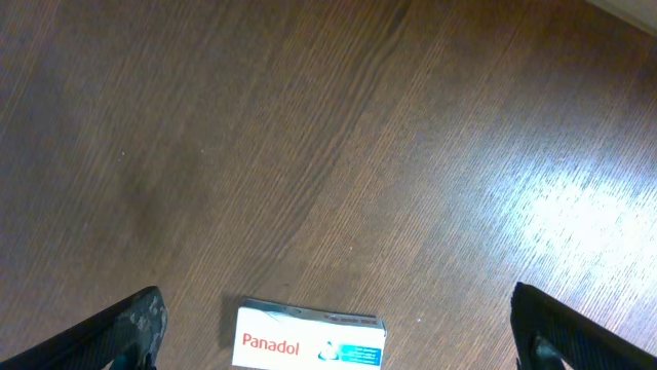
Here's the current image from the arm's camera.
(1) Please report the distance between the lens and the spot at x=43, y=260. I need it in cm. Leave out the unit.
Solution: 30.5
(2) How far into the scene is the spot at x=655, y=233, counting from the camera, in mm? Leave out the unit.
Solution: 280
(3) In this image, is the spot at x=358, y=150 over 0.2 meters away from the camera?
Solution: yes
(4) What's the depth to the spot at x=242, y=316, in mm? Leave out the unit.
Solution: 272
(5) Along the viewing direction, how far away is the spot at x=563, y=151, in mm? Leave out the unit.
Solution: 279
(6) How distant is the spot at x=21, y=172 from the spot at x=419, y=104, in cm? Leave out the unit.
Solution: 36.2
